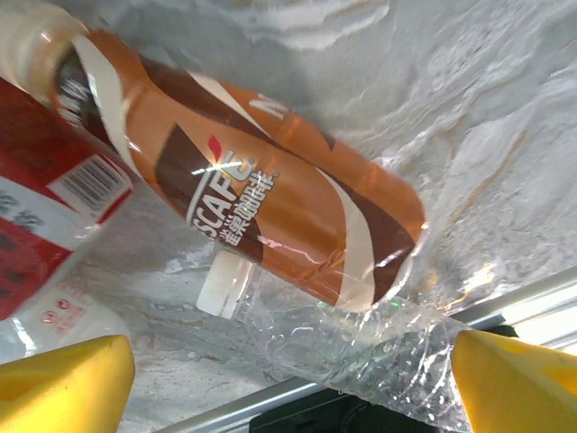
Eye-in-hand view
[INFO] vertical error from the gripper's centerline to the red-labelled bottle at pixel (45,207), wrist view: 2.6 centimetres up
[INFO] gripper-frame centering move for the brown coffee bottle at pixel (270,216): 0.7 centimetres to the left; 2.3 centimetres up
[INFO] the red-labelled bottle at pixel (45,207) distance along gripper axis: 3.4 centimetres
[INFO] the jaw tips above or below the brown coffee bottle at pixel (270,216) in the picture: below
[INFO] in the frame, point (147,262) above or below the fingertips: above
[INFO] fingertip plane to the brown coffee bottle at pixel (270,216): 3.4 centimetres
